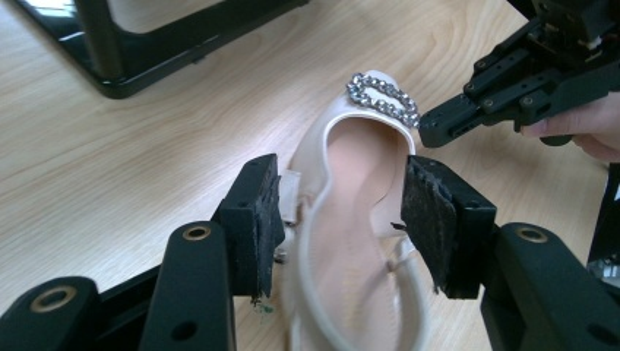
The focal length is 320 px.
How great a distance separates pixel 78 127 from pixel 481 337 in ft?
0.98

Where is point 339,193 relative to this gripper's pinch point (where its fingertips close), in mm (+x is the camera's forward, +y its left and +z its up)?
(108, -11, -11)

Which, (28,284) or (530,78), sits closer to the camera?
(28,284)

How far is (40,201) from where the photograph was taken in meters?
0.17

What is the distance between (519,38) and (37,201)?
31.6cm

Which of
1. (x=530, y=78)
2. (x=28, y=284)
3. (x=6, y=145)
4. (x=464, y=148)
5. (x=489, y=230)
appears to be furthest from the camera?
(x=464, y=148)

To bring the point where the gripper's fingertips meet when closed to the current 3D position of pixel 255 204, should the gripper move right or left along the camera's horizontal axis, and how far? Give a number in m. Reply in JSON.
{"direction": "left", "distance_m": 0.023}

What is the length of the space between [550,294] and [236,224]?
6.2 cm

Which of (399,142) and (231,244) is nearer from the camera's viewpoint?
(231,244)

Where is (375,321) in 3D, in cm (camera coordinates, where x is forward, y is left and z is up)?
(19.9, -4.1, -9.2)

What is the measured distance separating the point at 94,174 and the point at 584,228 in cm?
41.5

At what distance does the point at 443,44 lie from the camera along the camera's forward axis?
1.166 ft

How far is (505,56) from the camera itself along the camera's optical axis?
0.741 feet

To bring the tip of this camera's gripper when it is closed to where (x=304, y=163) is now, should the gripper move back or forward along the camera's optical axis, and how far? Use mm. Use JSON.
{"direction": "forward", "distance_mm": 86}

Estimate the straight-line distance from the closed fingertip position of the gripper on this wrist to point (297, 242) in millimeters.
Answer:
69

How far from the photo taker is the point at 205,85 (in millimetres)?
231

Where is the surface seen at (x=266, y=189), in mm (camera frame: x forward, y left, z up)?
(92, 13, -4)

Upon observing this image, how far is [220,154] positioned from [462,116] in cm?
16.8

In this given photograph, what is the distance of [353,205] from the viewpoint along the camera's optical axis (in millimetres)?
223

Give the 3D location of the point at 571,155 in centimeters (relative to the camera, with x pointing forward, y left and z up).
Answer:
(35.2, -29.1, 2.2)

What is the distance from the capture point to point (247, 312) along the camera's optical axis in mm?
179

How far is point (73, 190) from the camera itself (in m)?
0.17

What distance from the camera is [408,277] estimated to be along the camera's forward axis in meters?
0.20

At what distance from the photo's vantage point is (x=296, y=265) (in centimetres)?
16.5

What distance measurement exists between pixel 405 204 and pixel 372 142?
11.5 cm

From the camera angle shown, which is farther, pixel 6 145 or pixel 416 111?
pixel 416 111

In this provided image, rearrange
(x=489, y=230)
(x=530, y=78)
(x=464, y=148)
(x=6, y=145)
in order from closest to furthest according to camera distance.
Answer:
1. (x=489, y=230)
2. (x=6, y=145)
3. (x=530, y=78)
4. (x=464, y=148)
